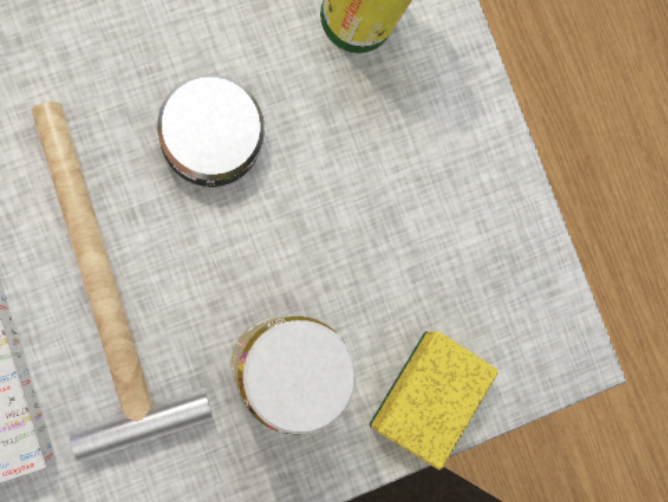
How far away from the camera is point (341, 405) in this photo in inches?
16.32

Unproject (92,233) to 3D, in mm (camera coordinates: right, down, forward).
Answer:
(-190, -14, 513)

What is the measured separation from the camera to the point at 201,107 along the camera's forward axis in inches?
20.84

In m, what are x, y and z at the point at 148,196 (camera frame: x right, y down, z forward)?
(-0.154, -0.046, 0.548)

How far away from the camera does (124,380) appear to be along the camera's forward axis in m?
0.50

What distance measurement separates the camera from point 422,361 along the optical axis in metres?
0.54

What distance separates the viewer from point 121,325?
51.0 cm

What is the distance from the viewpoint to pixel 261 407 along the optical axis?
15.94 inches

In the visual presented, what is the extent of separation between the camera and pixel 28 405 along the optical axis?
1.586 feet

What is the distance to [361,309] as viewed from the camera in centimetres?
57.2
